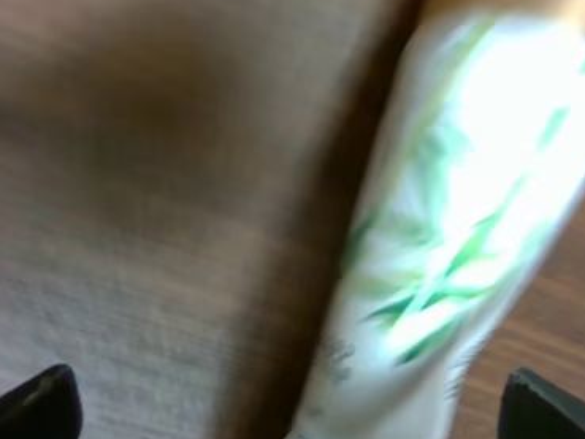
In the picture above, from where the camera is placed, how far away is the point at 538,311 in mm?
161

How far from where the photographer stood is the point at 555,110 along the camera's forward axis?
0.098 metres

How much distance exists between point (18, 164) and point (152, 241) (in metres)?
0.038

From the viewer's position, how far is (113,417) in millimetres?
146

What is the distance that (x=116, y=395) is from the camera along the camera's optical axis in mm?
144

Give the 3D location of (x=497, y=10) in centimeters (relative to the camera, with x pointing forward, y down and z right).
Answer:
(9.8, -4.0, 3.9)

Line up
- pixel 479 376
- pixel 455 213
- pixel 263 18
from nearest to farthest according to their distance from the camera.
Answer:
1. pixel 455 213
2. pixel 263 18
3. pixel 479 376

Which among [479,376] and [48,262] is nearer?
[48,262]

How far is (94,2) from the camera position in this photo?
119mm

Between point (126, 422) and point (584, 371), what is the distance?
145 mm

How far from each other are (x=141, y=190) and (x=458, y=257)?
7.9 centimetres

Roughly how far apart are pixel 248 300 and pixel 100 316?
0.040m

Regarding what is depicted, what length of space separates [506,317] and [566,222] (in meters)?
0.034

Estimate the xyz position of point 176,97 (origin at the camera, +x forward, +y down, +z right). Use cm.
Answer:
(12.8, -3.1, -2.9)

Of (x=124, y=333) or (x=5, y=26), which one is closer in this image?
(x=5, y=26)

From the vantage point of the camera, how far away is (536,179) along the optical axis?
0.102 metres

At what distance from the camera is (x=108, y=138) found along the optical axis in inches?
5.01

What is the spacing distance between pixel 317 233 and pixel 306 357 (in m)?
0.037

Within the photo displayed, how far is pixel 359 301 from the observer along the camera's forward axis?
0.112 metres

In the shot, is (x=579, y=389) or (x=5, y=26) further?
(x=579, y=389)

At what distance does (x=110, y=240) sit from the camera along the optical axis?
13.3cm

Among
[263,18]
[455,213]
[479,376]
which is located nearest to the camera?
[455,213]

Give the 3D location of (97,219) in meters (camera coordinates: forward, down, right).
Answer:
(0.132, 0.000, -0.050)
